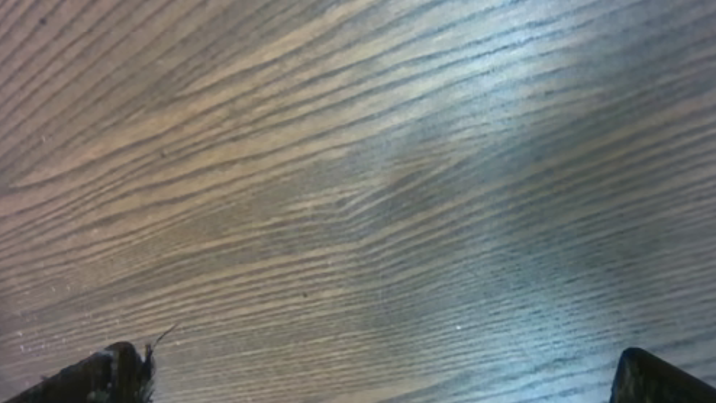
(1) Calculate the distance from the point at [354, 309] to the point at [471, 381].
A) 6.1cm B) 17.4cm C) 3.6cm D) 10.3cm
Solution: A)
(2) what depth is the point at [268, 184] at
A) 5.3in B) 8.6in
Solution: B)
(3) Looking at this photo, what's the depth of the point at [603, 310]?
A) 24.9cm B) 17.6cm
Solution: B)
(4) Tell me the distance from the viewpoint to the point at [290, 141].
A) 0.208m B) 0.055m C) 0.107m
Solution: A)
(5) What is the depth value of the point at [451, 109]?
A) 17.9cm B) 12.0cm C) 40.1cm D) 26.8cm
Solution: A)
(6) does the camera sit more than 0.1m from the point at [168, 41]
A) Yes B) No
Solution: A)
